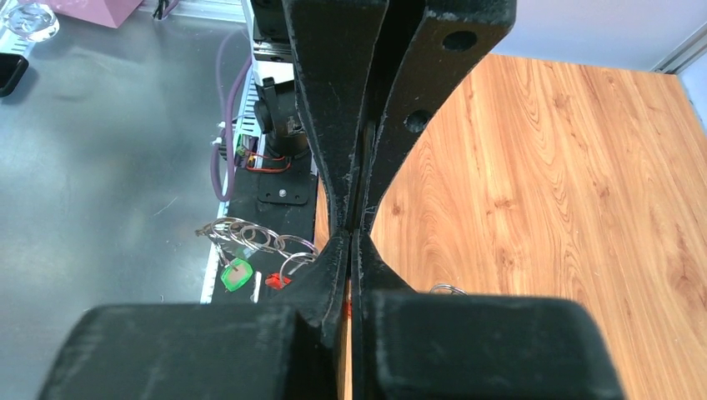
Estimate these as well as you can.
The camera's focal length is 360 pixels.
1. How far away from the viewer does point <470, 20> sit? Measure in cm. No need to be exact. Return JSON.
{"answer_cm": 7}
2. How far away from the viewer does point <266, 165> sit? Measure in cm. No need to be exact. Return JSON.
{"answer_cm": 52}
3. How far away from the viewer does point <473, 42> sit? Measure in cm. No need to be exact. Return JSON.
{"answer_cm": 8}
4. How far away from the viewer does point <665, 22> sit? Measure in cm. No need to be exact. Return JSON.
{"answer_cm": 67}
